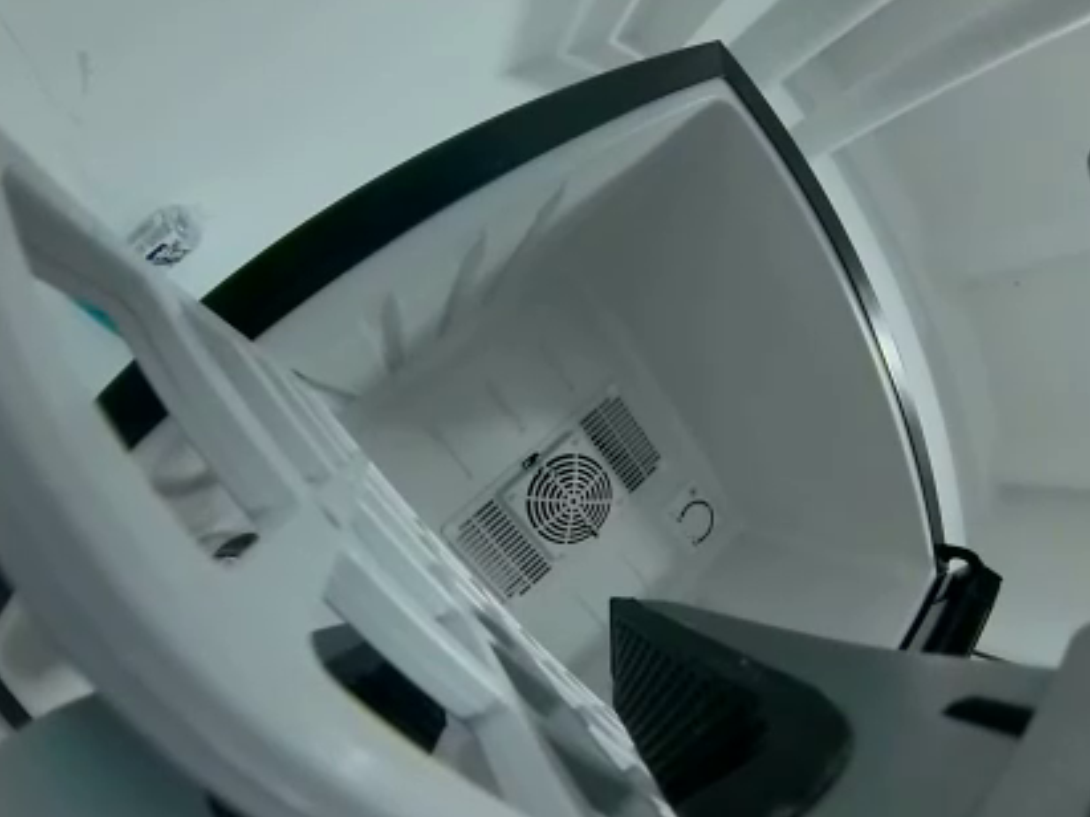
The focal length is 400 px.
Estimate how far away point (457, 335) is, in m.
0.320
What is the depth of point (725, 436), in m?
0.340
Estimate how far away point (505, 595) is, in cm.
33.3
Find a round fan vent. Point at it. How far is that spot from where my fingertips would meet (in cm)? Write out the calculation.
Where the fingertips would meet: at (549, 586), depth: about 11.0 cm
Round fan vent: at (566, 500), depth: about 34.6 cm
Ahead = object depth - fingertip depth = 34.6 - 11.0 = 23.6 cm
Right of the fingertips: about 3.1 cm
Down from the fingertips: about 3.3 cm
Distance = sqrt(ahead^2 + right^2 + down^2) = sqrt(23.6^2 + 3.1^2 + 3.3^2) = 24.0 cm
